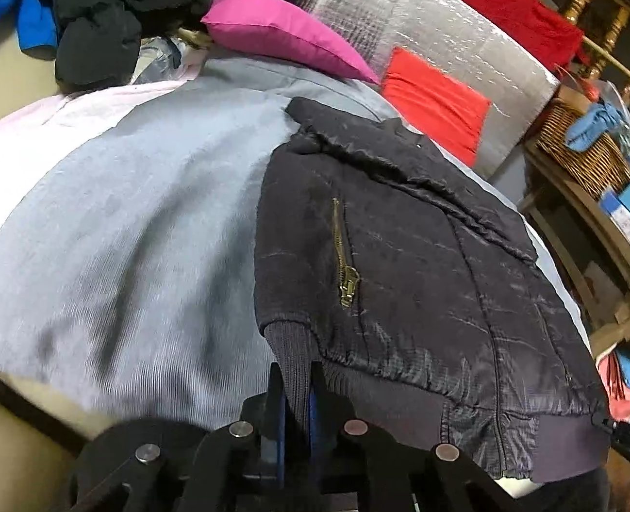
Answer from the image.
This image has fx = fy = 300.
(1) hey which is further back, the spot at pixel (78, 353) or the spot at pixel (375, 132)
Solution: the spot at pixel (375, 132)
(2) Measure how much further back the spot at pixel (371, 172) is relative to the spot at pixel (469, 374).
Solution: around 17.7 centimetres
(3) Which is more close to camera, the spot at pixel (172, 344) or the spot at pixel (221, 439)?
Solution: the spot at pixel (221, 439)
